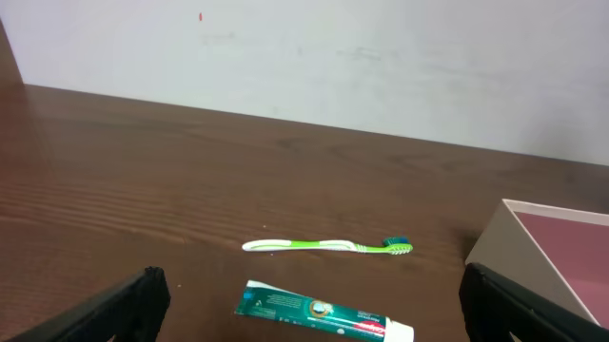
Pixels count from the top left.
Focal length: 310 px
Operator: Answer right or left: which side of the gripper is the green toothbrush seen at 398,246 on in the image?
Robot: right
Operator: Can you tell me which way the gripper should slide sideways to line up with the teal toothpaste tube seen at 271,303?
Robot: left
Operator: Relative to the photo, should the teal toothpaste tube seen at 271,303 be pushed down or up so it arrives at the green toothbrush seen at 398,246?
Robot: up
